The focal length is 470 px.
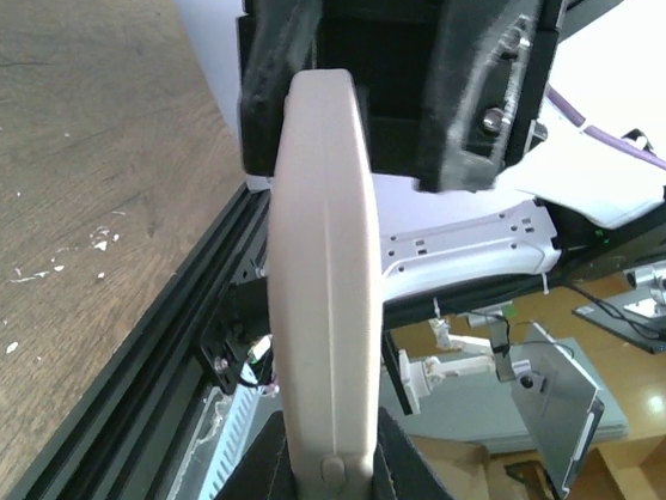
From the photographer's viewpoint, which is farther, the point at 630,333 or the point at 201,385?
the point at 630,333

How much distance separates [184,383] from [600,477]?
4.022 m

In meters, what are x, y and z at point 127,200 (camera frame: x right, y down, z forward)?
(-0.176, -0.042, 0.398)

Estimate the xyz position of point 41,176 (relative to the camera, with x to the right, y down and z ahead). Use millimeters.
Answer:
(-196, -49, 311)

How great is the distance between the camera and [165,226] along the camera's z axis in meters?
0.443

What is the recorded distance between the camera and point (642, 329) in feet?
2.247

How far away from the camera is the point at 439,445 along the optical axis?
3194mm

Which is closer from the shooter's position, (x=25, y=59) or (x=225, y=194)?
(x=25, y=59)

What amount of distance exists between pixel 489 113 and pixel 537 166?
21.6cm

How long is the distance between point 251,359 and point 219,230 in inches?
6.17

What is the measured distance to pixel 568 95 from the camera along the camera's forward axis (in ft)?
2.253

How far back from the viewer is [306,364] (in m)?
0.054

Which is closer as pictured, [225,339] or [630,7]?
[225,339]

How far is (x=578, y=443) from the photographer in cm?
72.2

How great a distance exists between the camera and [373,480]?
64 mm

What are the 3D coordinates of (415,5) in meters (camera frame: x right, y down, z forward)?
(0.024, -0.072, 0.140)

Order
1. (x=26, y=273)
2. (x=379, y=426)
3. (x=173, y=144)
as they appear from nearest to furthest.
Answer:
(x=379, y=426) → (x=26, y=273) → (x=173, y=144)

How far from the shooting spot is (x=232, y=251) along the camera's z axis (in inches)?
22.52

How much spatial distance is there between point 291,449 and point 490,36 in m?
0.096

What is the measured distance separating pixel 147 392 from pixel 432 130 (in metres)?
0.331

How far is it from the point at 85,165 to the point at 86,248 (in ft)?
0.229

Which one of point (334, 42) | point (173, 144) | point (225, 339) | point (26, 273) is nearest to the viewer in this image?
point (334, 42)

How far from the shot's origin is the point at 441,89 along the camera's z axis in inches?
3.51
